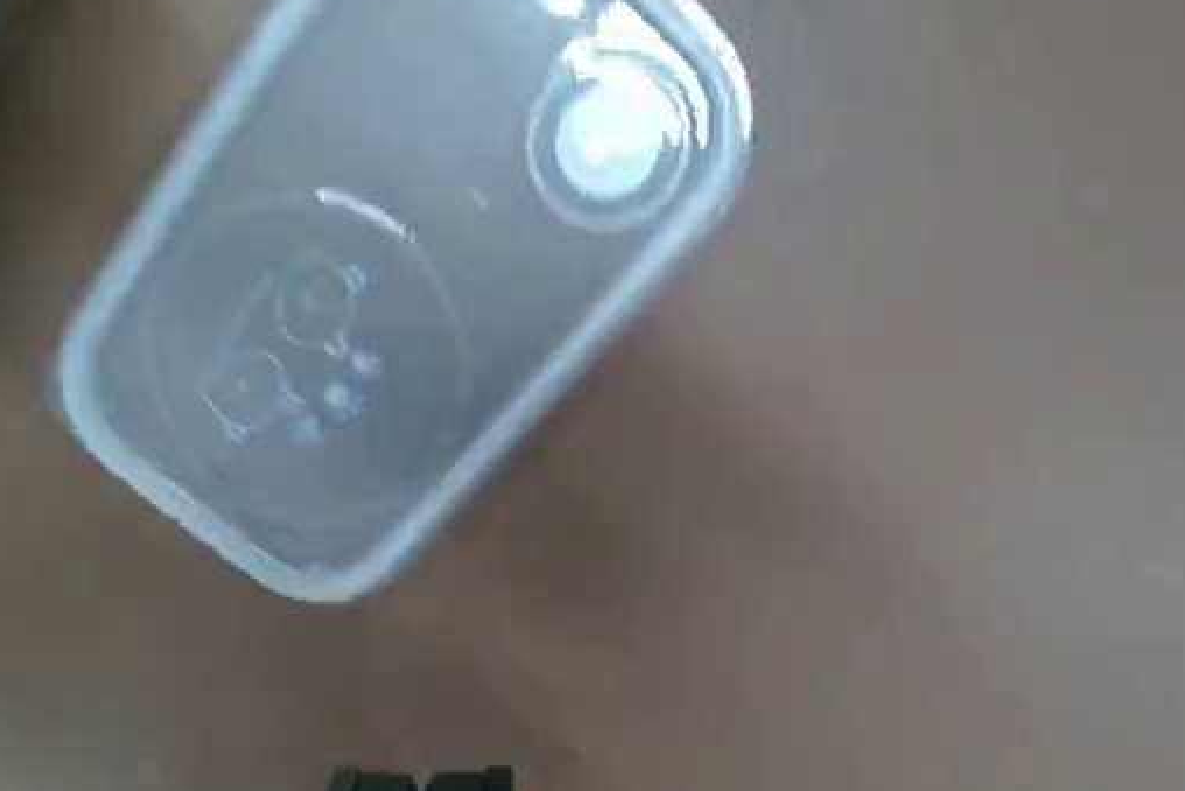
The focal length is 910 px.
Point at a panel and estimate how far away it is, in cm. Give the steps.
Pixel: (404, 288)
Endpoints: (226, 72), (568, 386)
Size in the image = √((568 - 226)² + (386 - 72)²) = 464 px
Physical size ≈ 11.8 cm
Distance = focal length · physical size / size in the image = 910 · 11.8 / 464 = 23.1 cm
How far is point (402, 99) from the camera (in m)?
0.22
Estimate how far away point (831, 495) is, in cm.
25.3
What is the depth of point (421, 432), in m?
0.26
